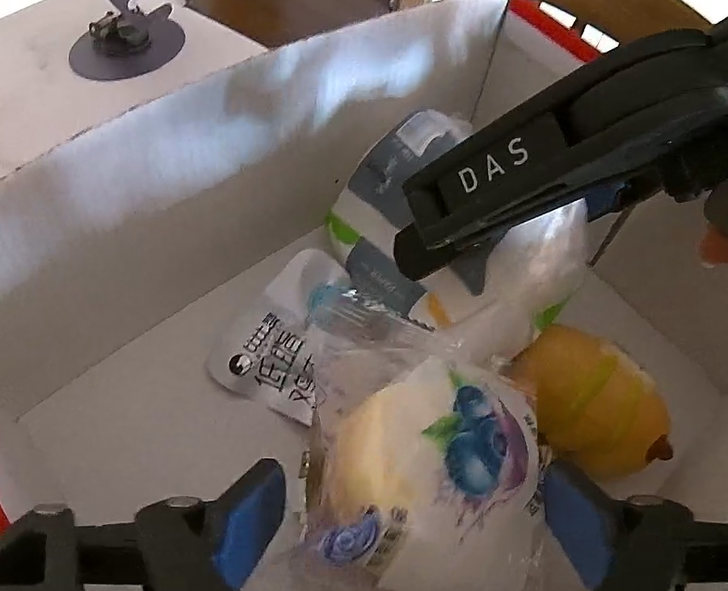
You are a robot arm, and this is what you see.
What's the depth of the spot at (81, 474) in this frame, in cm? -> 20.9 centimeters
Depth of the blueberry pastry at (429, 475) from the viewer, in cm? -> 13.2 centimeters
